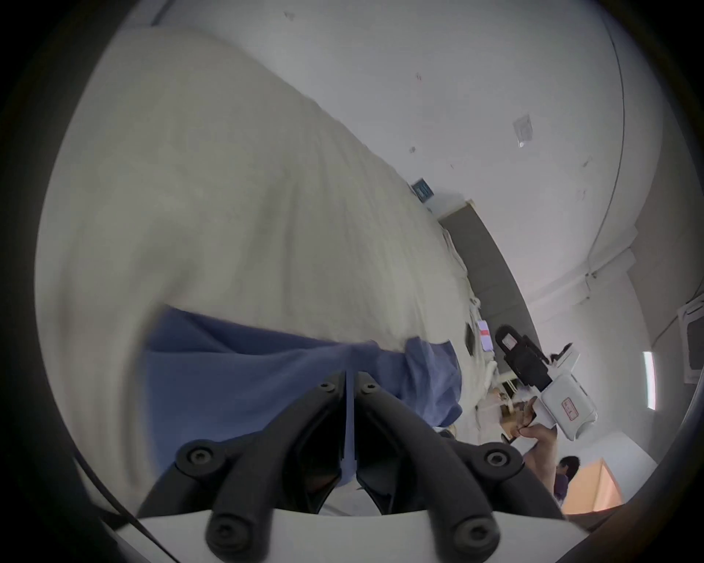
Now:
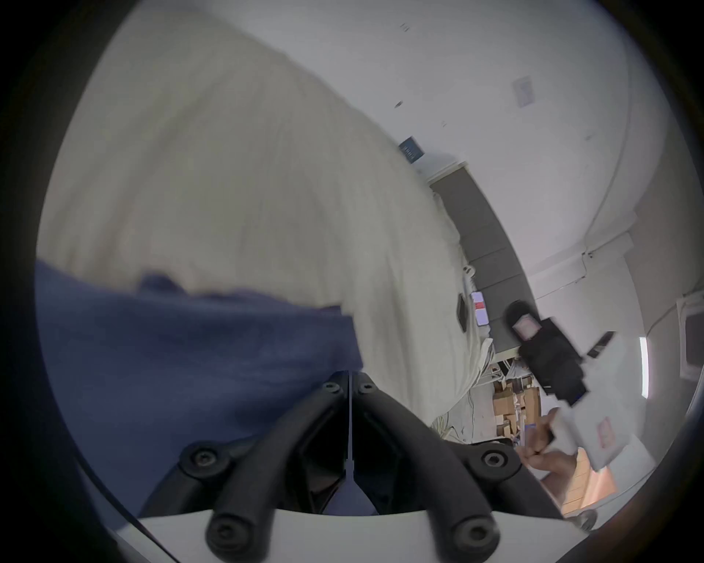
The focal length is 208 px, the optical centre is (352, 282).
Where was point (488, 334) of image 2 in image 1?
[493, 358]
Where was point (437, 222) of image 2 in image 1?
[447, 260]
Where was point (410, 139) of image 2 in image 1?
[422, 180]
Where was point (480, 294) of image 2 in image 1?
[484, 322]
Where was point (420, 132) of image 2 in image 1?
[430, 175]
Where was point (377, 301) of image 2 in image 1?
[412, 334]
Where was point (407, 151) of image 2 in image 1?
[419, 192]
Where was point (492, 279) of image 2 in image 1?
[495, 309]
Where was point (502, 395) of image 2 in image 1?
[509, 419]
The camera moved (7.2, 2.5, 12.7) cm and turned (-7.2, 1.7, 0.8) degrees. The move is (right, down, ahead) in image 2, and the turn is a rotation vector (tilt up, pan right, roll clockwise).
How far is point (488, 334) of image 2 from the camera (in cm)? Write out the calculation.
Match in image 1: (493, 358)
Lens distortion: too large to triangulate
Depth by eye ≈ 82.4 cm
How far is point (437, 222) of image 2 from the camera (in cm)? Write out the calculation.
Match in image 1: (447, 260)
Lens distortion: too large to triangulate
Depth by eye ≈ 84.5 cm
